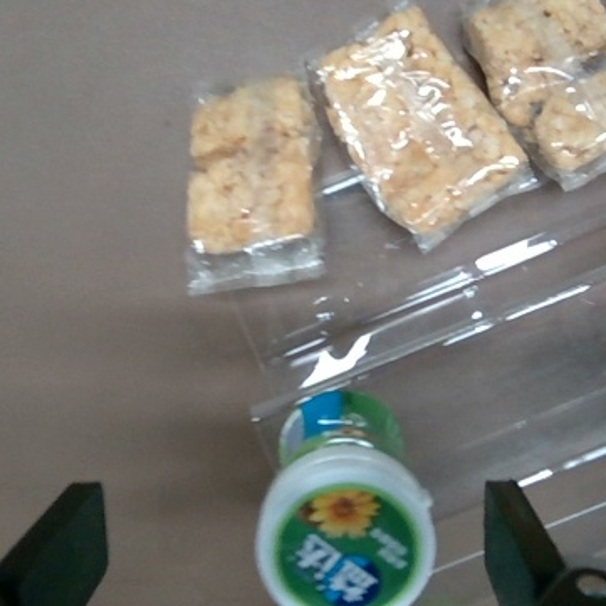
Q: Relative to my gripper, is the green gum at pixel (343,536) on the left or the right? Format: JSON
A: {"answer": "right"}
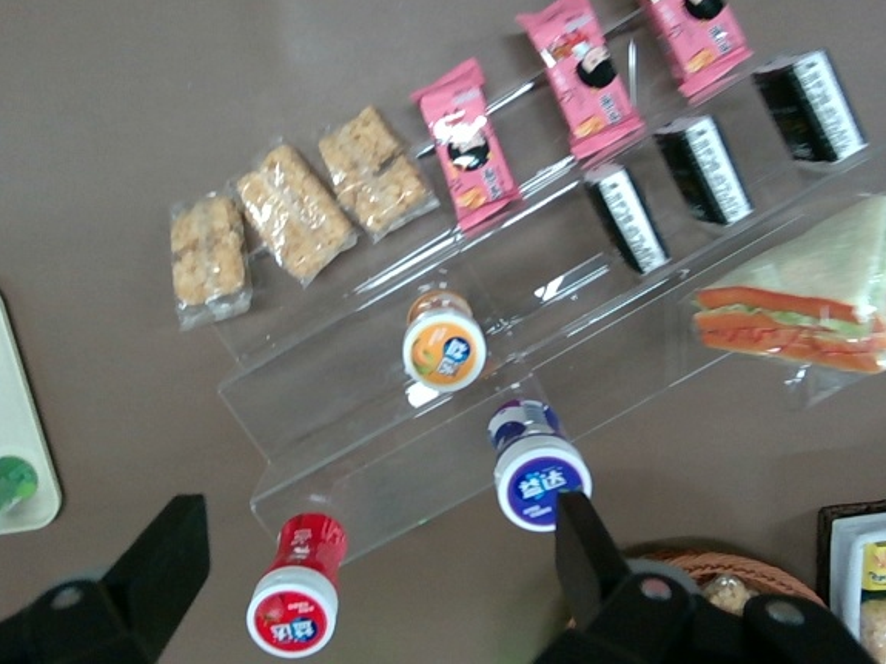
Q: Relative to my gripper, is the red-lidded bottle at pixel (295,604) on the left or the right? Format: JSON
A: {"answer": "left"}
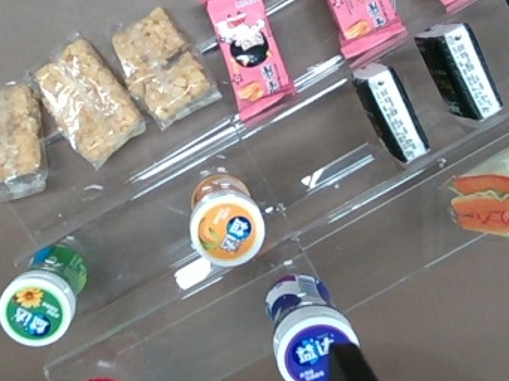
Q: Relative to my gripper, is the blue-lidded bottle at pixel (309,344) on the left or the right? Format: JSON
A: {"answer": "right"}
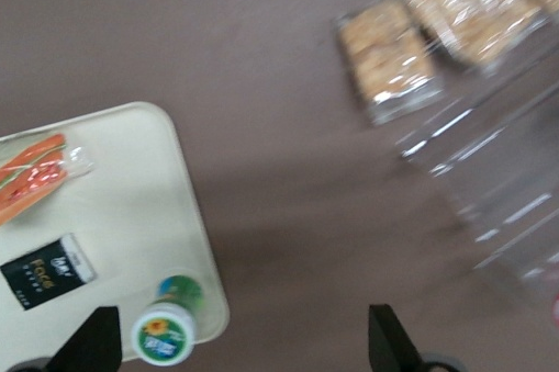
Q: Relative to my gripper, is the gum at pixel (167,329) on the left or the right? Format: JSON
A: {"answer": "left"}
